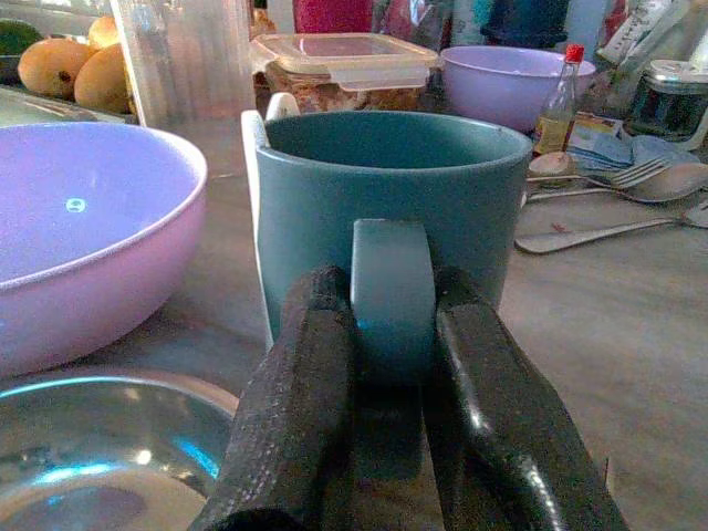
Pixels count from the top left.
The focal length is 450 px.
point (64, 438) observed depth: 134 millimeters
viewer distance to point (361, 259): 80 millimeters
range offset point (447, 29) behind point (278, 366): 466 millimeters
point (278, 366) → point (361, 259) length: 26 millimeters
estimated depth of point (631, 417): 151 millimeters
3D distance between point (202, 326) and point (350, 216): 118 millimeters
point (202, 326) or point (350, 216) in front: point (350, 216)
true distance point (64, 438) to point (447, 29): 549 millimeters
